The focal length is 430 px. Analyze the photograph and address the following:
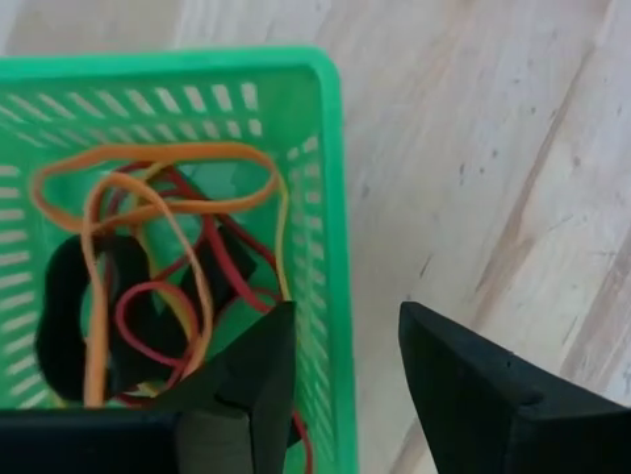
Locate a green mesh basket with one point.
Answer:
(327,198)

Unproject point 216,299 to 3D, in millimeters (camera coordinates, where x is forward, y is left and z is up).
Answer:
(143, 34, -21)

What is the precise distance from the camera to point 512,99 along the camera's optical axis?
6.21 inches

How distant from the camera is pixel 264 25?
148mm

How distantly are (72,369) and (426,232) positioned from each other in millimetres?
130

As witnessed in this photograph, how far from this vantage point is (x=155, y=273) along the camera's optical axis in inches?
5.54

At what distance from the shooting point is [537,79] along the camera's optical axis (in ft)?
0.518

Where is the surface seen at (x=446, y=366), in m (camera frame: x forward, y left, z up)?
(0.079, -0.024, -0.024)

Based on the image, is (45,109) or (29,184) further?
(29,184)

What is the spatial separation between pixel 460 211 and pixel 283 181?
68 mm

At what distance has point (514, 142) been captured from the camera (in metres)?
0.160

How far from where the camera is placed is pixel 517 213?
16.2cm

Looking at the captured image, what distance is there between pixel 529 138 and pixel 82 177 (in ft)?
0.530

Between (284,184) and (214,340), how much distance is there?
2.44 inches

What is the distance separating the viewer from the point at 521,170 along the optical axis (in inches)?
6.33

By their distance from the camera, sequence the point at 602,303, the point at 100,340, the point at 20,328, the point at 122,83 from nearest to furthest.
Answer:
1. the point at 122,83
2. the point at 100,340
3. the point at 20,328
4. the point at 602,303

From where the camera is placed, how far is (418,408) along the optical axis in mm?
93

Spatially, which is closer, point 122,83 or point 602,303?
point 122,83
